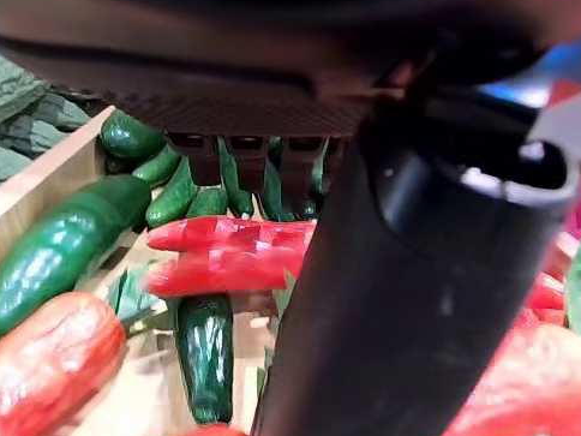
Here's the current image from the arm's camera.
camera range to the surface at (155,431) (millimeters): 140
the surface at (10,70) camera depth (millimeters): 285
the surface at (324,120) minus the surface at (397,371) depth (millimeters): 22
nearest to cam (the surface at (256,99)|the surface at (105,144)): surface at (256,99)
